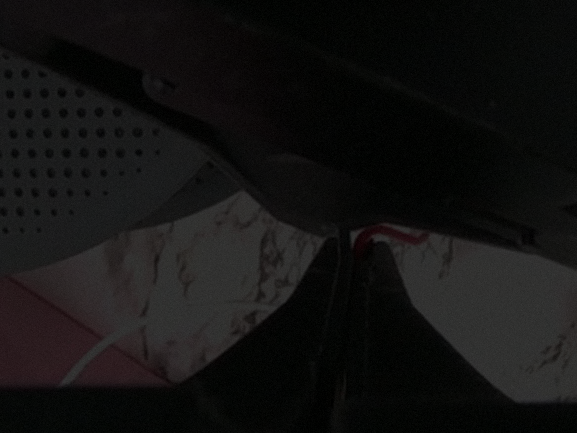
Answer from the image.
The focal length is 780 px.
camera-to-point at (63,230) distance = 0.19 meters
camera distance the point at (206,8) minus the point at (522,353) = -0.18 meters
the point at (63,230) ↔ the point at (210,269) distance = 0.07 meters
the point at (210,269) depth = 0.25 meters
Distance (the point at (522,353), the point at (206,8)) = 0.20 meters
